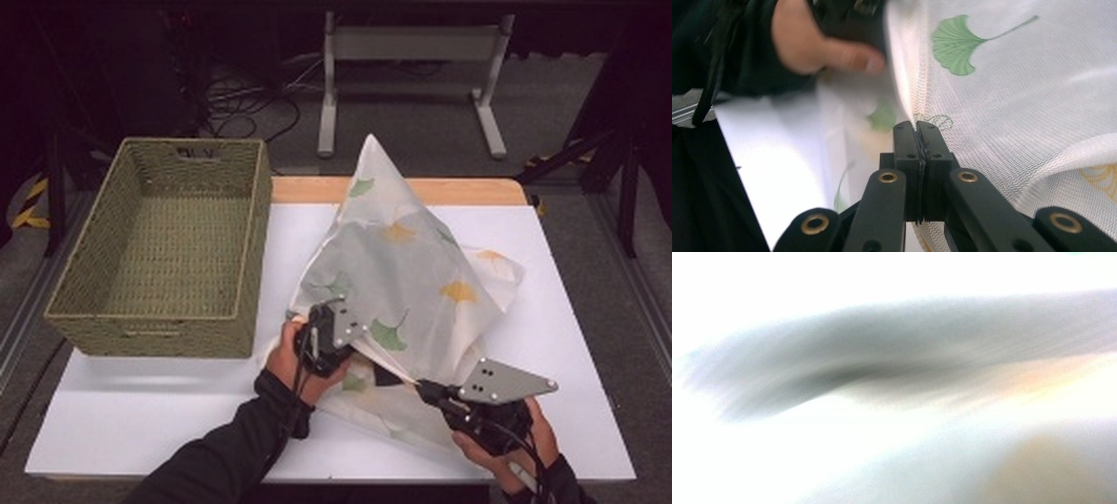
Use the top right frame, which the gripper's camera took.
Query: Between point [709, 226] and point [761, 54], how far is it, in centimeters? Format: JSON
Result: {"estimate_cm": 19.8}
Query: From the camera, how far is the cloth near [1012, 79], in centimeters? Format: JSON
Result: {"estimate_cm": 16.9}
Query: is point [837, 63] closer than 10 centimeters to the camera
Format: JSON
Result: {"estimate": false}
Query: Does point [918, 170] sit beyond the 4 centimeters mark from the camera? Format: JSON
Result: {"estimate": true}
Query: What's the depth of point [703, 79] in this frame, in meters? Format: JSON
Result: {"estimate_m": 0.256}
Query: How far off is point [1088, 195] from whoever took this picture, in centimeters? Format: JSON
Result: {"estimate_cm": 12.8}
